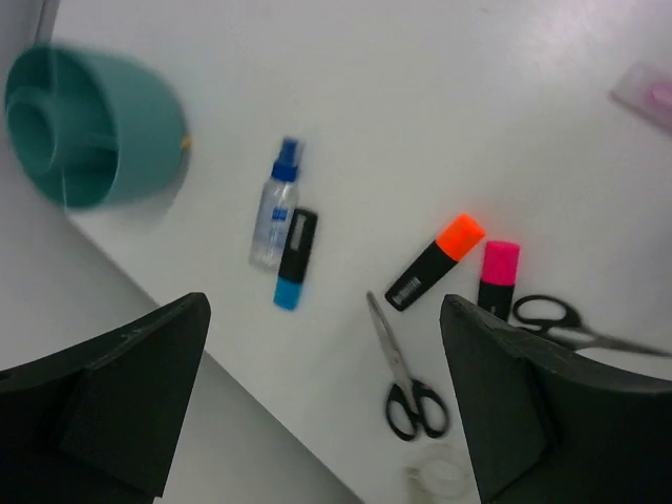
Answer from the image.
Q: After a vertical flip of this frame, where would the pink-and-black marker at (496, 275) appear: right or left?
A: Right.
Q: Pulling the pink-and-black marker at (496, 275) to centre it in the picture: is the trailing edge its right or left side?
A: Right.
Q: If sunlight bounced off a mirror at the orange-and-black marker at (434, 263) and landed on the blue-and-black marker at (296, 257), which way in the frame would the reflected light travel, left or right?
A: Left.
